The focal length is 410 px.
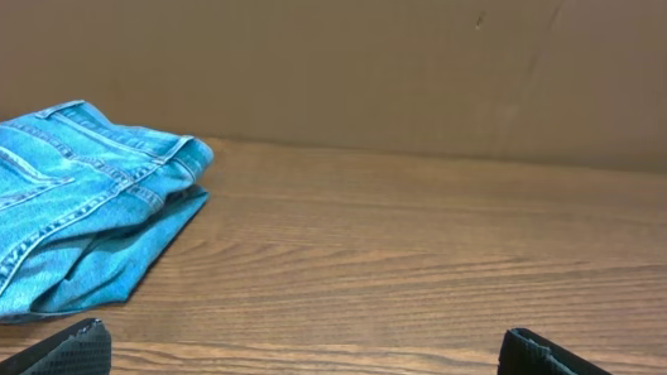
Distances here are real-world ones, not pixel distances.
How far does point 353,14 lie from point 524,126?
320 millimetres

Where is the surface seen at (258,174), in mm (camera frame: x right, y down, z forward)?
(-96, -16, 520)

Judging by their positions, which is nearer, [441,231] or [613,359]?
[613,359]

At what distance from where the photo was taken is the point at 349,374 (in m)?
0.283

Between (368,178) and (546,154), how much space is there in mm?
325

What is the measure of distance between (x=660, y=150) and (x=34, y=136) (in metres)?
0.889

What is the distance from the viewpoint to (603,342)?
1.146 feet

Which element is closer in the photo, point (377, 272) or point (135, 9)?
point (377, 272)

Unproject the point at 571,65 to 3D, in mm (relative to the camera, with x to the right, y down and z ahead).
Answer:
(334, -172, 599)

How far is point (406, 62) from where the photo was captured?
56.9 centimetres

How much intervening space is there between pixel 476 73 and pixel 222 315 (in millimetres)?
474

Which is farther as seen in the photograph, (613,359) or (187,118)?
(187,118)

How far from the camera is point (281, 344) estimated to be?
0.297m

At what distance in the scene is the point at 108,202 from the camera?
0.319 metres

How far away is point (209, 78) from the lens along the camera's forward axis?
555 mm

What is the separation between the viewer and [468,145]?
65.7 cm

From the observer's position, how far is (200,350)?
0.280 metres

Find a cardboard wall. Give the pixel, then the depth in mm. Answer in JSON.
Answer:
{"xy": [409, 57], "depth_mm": 565}
